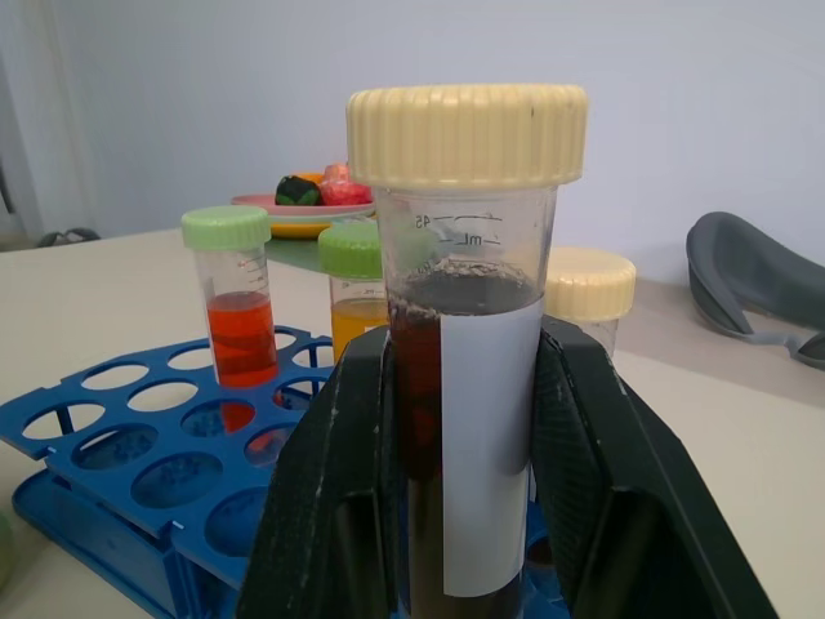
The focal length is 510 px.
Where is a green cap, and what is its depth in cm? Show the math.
Position in the image: (215, 228)
Edges: (182, 227), (270, 227)
Apparent size = 270 - 182 = 88 px
Actual size ≈ 3.4 cm
Depth = focal length × actual size / apparent size = 510 × 3.4 / 88 = 19.7 cm
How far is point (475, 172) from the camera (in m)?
0.064
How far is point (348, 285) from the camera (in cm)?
17.8
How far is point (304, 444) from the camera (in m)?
0.063
